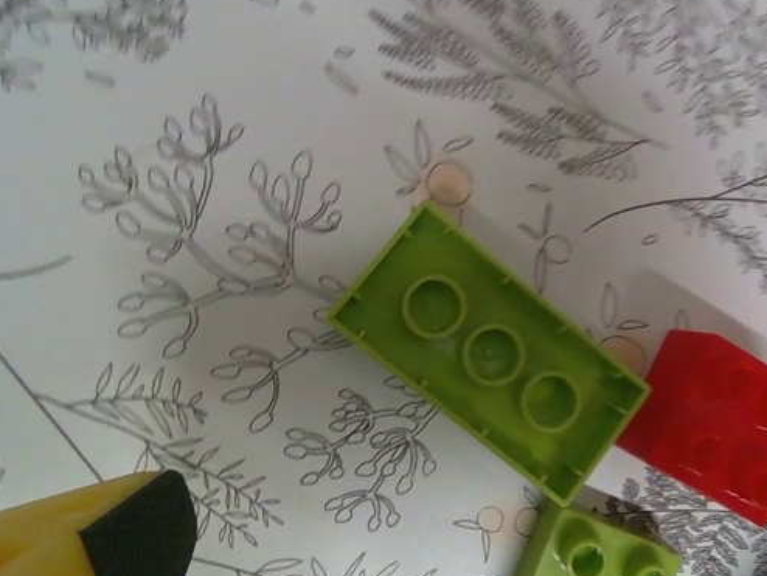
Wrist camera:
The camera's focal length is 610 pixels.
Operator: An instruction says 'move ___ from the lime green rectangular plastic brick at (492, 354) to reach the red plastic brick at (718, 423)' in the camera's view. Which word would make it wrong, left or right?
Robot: Left.
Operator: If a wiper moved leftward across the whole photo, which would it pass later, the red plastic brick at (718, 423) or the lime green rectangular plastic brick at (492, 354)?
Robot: The lime green rectangular plastic brick.
